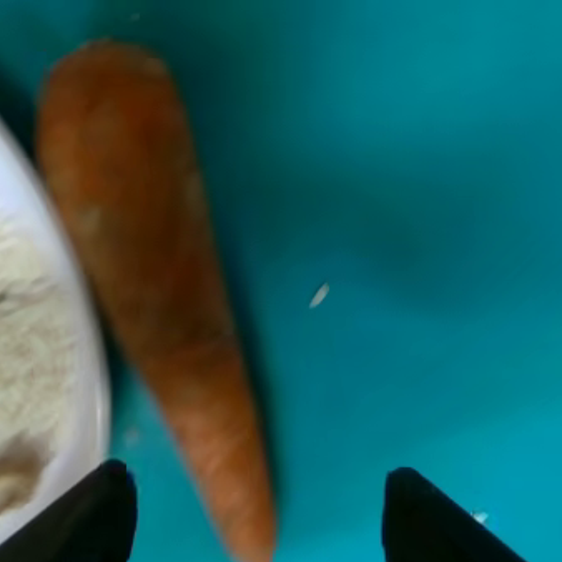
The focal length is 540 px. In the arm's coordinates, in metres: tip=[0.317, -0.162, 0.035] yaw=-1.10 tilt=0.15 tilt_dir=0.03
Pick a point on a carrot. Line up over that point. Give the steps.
Carrot: pixel (117, 157)
Going straight down, the gripper lands at: (250, 413)
Offset right in the image ≈ -0.023 m
Offset up in the image ≈ 0.056 m
Image right, in the arm's axes = (cos(yaw), sin(yaw)) = (cos(-1.10), sin(-1.10)) = (0.454, -0.891)
Image up, in the arm's axes = (-sin(yaw), cos(yaw)) = (0.891, 0.454)
Move = offset right * image right + offset up * image up = -0.023 * (0.454, -0.891) + 0.056 * (0.891, 0.454) = (0.039, 0.046) m
Goal = tip + move = (0.317, -0.162) + (0.039, 0.046) = (0.356, -0.116) m
Length of the move = sqrt(0.039^2 + 0.046^2) = 0.060 m
Lined up before the move (within 0.02 m)? 0.060 >= 0.02, so no
